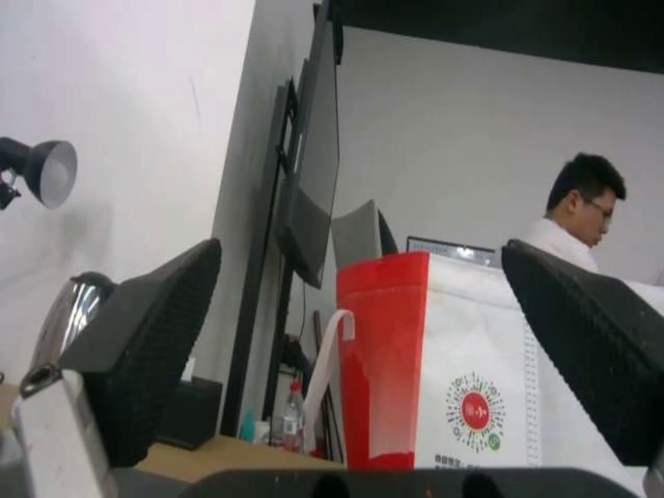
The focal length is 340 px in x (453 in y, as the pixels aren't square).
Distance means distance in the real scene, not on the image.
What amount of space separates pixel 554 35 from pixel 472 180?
143.6cm

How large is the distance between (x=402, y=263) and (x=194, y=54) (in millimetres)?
942

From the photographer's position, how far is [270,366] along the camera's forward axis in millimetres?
1486

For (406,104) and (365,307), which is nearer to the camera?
(365,307)

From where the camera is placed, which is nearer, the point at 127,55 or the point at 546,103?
the point at 127,55

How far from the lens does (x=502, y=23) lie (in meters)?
3.310

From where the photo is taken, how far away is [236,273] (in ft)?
3.681

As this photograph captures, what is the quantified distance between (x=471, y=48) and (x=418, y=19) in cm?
58.2

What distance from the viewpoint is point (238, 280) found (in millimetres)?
1152

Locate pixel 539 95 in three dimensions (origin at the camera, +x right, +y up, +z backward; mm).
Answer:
(2013, 1126, -3262)

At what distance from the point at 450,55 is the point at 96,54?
10.603 feet

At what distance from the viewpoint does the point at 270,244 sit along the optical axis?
1.267 m

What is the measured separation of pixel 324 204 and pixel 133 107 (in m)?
0.744

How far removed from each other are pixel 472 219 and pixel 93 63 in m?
2.833

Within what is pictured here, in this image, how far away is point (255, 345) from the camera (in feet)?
4.091

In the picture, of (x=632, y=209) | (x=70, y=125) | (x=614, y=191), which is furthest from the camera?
(x=632, y=209)

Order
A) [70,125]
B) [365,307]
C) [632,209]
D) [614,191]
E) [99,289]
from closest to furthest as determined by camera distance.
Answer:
[365,307], [99,289], [70,125], [614,191], [632,209]

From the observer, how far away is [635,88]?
322.1 centimetres

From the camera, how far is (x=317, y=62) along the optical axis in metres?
0.928

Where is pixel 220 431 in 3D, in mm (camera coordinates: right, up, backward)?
(-318, -388, -942)

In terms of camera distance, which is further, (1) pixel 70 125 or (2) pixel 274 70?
(2) pixel 274 70

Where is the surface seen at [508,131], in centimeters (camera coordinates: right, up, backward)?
(167.0, 84.7, -319.7)

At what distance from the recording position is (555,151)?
3.130 meters
